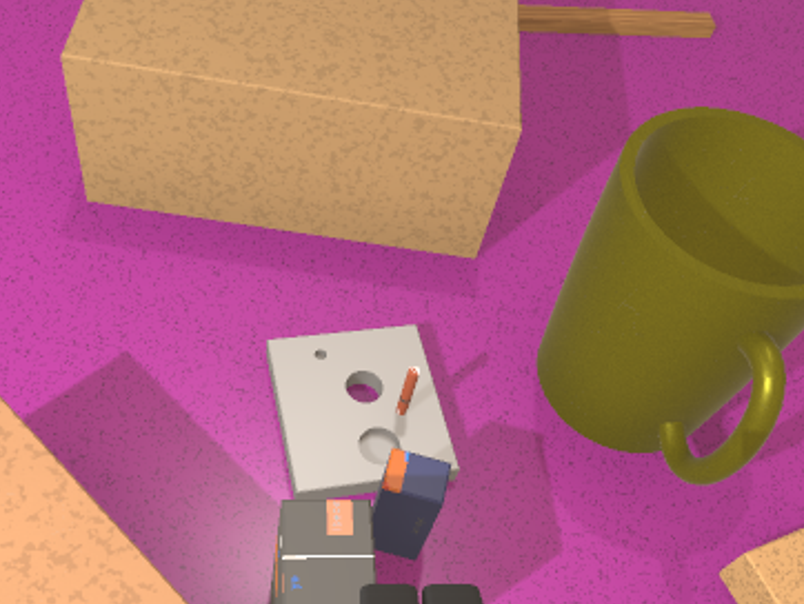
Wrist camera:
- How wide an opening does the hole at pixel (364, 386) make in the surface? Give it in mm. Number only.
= 15
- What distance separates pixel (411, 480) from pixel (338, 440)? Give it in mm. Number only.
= 58
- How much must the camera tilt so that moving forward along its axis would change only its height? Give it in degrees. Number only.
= 39
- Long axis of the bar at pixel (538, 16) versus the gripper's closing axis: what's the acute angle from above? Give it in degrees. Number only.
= 7
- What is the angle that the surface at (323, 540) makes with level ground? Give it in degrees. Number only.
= 0
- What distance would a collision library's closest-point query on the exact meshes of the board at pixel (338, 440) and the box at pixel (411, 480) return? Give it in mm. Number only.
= 7
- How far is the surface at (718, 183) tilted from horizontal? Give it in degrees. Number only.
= 89
